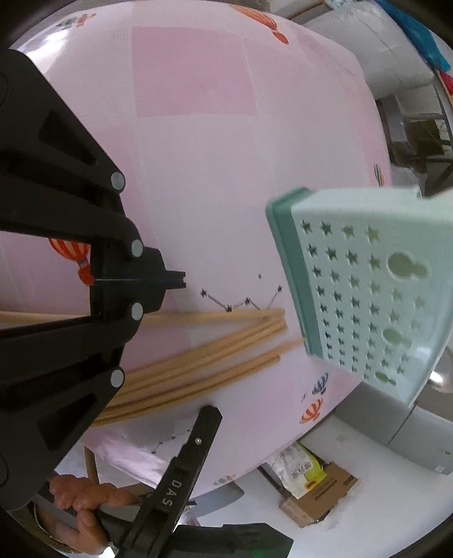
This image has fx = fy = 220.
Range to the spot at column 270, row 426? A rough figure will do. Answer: 25 centimeters
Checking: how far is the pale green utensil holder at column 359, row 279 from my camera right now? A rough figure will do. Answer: 12 centimeters
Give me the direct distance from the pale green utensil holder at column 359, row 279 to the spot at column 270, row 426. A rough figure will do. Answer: 25 centimeters
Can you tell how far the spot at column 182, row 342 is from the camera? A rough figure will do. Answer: 15 centimeters
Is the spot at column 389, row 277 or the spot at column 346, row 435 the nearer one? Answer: the spot at column 389, row 277
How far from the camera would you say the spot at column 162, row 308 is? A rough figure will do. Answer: 13 centimeters
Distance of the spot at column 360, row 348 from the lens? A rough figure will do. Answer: 16 centimeters
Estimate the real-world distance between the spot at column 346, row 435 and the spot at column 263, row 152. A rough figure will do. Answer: 238 centimeters
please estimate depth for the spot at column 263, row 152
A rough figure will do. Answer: 14 centimeters
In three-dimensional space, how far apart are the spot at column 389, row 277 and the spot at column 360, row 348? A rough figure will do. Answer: 8 centimeters
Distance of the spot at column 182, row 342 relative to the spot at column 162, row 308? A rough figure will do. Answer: 3 centimeters
